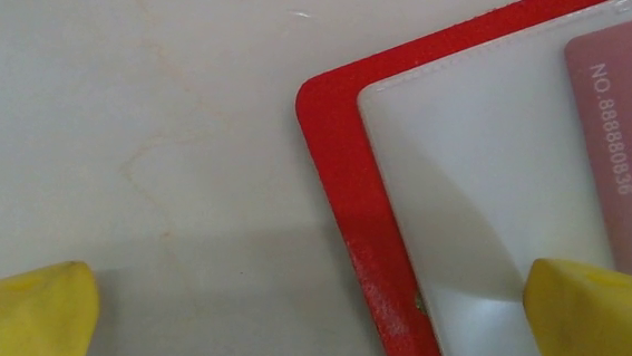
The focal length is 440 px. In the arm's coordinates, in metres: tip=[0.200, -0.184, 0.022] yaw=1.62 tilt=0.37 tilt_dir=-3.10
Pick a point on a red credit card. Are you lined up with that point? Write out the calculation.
Red credit card: pixel (611, 61)
Spot straight below the gripper: (308, 268)
Gap right in the image: about 0.064 m
Gap up in the image: about 0.046 m
Image right, in the arm's axes = (cos(yaw), sin(yaw)) = (cos(1.62), sin(1.62)) = (-0.049, 0.999)
Image up, in the arm's axes = (-sin(yaw), cos(yaw)) = (-0.999, -0.049)
Move = gap right * image right + gap up * image up = 0.064 * (-0.049, 0.999) + 0.046 * (-0.999, -0.049) = (-0.049, 0.062) m
Goal = tip + move = (0.200, -0.184) + (-0.049, 0.062) = (0.151, -0.122) m
Distance to move = sqrt((-0.049)^2 + 0.062^2) = 0.079 m
Lined up (within 0.02 m)? 0.079 >= 0.02, so no
